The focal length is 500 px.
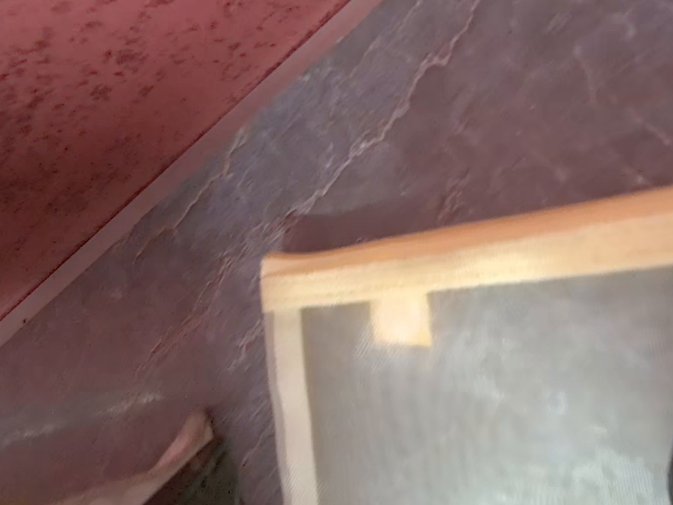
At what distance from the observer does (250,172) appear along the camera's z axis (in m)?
0.21

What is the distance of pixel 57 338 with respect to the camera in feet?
1.09

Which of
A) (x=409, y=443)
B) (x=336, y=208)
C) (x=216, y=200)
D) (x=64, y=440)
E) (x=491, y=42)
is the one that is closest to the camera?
(x=491, y=42)

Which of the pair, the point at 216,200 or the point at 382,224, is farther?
the point at 216,200

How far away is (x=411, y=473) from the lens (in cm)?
14.8

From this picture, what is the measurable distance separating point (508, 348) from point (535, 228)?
0.03 metres

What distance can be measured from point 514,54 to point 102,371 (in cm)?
25.3

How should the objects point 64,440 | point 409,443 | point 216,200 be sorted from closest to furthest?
point 409,443 < point 216,200 < point 64,440

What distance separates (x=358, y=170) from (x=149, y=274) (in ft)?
0.45

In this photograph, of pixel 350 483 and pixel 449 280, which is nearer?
pixel 449 280

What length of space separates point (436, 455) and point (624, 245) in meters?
0.08

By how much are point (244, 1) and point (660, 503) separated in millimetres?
182

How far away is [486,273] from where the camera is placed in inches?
4.78

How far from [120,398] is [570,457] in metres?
0.23

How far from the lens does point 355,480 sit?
0.16m

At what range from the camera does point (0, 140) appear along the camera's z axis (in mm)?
218

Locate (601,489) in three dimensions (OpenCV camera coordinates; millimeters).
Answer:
(60, 50, 109)

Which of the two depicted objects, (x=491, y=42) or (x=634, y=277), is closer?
(x=634, y=277)

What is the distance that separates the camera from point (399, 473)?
0.498 ft

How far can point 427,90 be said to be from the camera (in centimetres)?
14.3

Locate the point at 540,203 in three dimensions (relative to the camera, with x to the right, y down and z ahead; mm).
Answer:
(52, -11, 118)

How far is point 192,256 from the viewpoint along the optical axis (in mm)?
235

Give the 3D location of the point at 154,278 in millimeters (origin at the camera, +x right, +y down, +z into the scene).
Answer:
(-80, 9, 257)
